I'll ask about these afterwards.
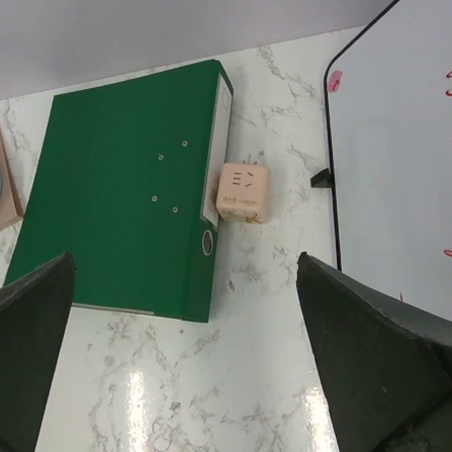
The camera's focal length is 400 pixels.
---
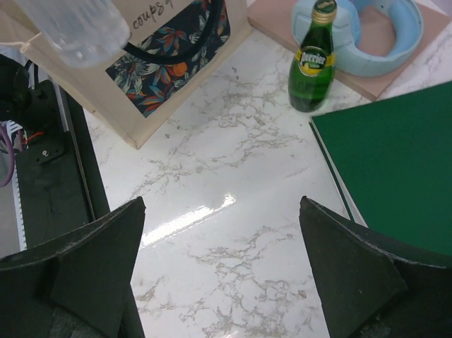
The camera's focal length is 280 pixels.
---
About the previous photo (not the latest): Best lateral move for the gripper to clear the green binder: right.
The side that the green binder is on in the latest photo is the right.
